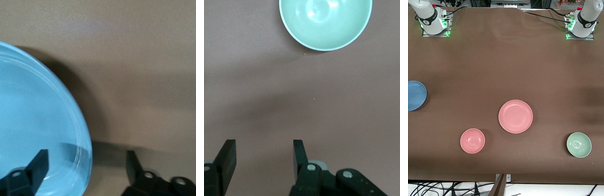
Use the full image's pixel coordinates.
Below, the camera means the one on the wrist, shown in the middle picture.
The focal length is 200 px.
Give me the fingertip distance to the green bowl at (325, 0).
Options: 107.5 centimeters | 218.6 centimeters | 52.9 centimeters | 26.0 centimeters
26.0 centimeters

